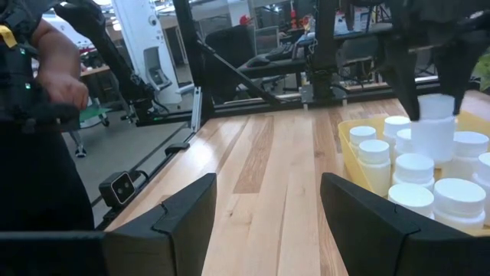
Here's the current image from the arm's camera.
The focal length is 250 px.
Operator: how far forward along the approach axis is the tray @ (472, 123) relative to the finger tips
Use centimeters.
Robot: 24.9 centimeters
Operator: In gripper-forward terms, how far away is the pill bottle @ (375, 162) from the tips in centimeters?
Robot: 18.5 centimeters
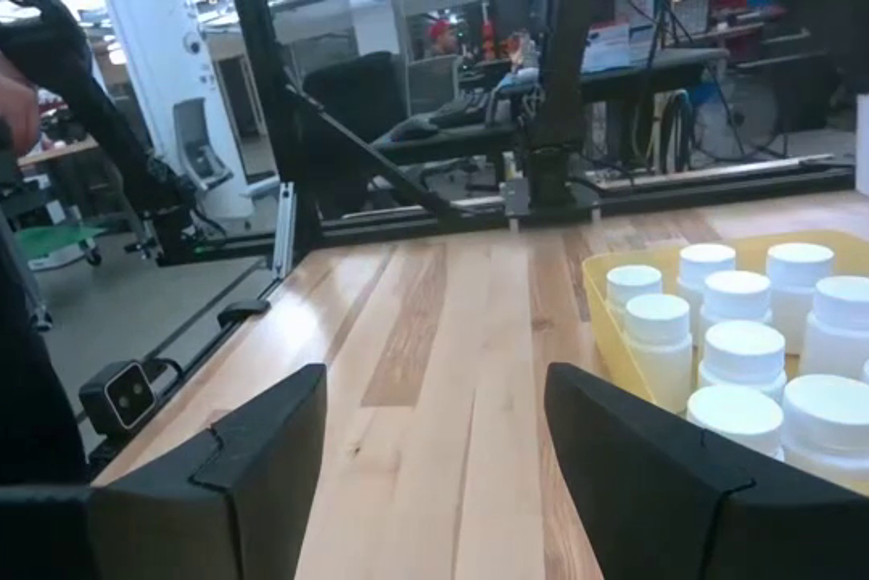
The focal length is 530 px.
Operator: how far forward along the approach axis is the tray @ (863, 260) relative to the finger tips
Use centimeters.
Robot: 24.9 centimeters
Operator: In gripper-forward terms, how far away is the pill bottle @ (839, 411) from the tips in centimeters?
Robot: 8.8 centimeters
